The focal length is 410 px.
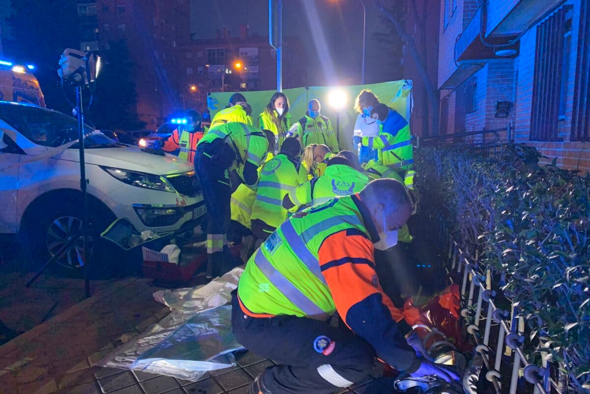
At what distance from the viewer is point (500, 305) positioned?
259 cm

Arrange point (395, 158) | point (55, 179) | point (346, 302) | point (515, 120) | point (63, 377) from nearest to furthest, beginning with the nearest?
point (346, 302) < point (63, 377) < point (55, 179) < point (395, 158) < point (515, 120)

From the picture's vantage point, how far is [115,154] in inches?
197

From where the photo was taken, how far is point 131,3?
144 ft

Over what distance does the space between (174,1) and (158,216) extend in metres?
60.9

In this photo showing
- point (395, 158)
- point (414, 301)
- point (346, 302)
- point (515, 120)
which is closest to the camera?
point (346, 302)

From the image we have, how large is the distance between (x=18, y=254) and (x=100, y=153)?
1825 mm

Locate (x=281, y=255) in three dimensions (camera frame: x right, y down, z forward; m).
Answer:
(-0.07, 0.30, 2.16)

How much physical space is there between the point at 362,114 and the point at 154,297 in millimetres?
3953

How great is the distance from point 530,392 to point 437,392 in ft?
1.73

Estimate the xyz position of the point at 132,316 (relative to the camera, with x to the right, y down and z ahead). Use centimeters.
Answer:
(-151, 111, 384)

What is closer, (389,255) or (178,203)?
(389,255)

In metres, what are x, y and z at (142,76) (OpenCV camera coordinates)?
(-16.64, -13.16, 45.16)

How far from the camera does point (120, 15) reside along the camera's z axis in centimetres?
4441

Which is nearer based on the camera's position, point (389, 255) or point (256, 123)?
point (389, 255)

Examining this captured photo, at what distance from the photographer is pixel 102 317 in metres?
3.81

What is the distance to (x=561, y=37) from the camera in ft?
19.0

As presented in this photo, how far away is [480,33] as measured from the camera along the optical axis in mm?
7078

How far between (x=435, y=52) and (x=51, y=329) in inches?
763

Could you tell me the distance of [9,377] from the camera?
2906 mm

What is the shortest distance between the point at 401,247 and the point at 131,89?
1195 inches

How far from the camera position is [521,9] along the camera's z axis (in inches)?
231
